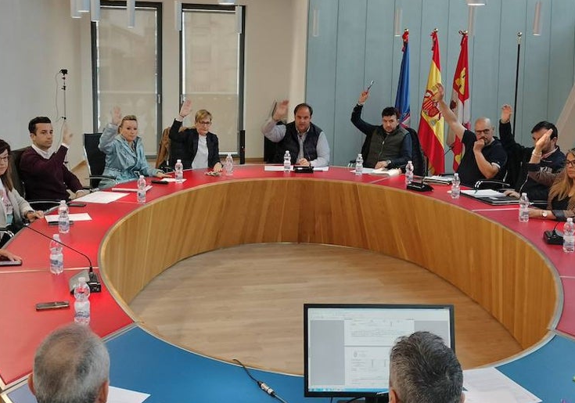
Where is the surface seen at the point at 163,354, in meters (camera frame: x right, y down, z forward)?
(-0.43, 0.53, 2.32)

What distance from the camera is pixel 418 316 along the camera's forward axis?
82.8 inches

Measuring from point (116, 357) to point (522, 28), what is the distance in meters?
8.13

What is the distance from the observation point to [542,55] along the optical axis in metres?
9.12

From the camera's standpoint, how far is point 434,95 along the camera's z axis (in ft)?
27.2

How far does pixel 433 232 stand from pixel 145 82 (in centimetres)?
643

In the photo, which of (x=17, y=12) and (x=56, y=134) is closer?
(x=17, y=12)

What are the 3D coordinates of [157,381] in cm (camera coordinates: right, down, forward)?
(-41, 57, 212)

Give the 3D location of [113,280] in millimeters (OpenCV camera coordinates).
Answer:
(-1021, 462, 3923)

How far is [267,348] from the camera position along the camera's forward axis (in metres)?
4.00

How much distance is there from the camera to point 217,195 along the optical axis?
5995 mm

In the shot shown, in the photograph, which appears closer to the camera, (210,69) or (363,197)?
(363,197)

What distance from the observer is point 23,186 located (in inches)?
204

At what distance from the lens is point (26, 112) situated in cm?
808

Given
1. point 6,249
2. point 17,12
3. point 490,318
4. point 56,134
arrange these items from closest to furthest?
point 6,249
point 490,318
point 17,12
point 56,134

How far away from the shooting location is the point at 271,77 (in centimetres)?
1066

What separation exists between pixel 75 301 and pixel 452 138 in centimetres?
679

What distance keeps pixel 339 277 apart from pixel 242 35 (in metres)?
6.07

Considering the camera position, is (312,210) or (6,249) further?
(312,210)

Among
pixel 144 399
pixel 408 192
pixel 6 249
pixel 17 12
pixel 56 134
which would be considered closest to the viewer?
pixel 144 399

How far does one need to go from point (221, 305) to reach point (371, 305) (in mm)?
2824

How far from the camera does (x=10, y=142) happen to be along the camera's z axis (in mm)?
7657

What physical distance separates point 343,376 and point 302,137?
521 centimetres
